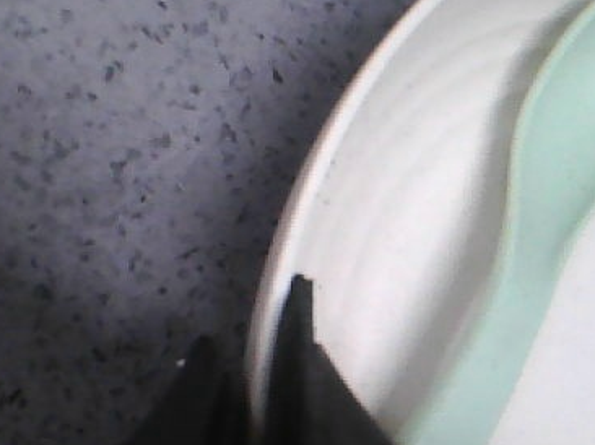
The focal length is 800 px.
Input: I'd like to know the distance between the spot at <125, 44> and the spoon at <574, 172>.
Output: 4.2 inches
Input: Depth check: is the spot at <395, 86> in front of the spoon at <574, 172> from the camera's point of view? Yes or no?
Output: yes
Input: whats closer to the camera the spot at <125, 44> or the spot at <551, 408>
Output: the spot at <125, 44>
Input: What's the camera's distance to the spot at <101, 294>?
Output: 5.3 inches
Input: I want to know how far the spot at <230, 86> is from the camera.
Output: 6.0 inches
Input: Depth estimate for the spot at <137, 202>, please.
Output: 5.5 inches
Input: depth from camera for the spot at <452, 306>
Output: 6.7 inches
